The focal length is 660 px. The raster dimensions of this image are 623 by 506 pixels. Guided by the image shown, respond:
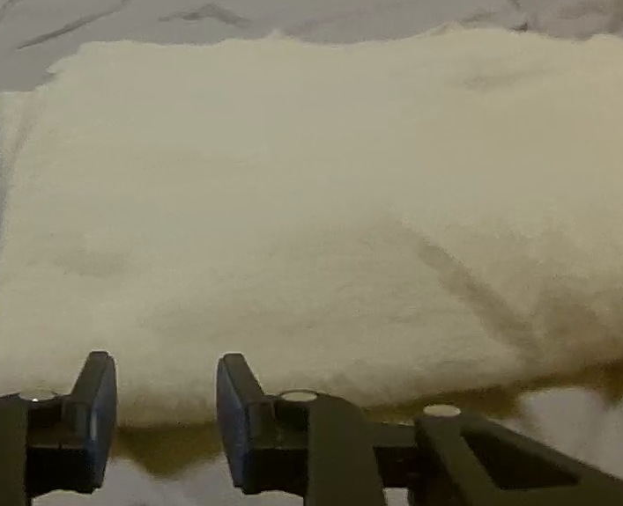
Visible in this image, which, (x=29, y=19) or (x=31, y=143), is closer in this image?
(x=31, y=143)

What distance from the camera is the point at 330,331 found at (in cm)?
21.4

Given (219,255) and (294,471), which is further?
(219,255)

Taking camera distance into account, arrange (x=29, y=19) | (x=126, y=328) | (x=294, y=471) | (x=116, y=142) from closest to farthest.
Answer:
(x=294, y=471) → (x=126, y=328) → (x=116, y=142) → (x=29, y=19)

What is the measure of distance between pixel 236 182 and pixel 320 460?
170 millimetres

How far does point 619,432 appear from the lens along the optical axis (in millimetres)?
254

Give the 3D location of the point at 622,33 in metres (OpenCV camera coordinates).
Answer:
(0.301, -0.194, 0.547)

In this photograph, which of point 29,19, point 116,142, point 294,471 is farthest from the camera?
point 29,19

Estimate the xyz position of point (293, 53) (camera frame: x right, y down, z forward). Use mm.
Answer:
(-7, -109, 353)

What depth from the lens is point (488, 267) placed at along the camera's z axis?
0.240 m

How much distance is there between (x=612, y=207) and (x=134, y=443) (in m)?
0.218

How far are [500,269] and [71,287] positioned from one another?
15.4 cm

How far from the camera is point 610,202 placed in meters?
0.270

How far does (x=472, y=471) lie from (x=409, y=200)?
175 mm

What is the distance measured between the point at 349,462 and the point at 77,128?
0.222 meters

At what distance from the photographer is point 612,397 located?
0.264m

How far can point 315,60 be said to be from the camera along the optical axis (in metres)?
0.346

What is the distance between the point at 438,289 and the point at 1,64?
36.3 cm

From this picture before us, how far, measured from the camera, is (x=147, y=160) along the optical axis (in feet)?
0.823

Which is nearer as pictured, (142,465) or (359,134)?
(142,465)

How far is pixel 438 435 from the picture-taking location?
9.6cm

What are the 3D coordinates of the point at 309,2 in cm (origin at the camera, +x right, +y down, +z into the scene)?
(0.4, -21.4, 53.9)

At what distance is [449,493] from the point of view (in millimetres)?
82
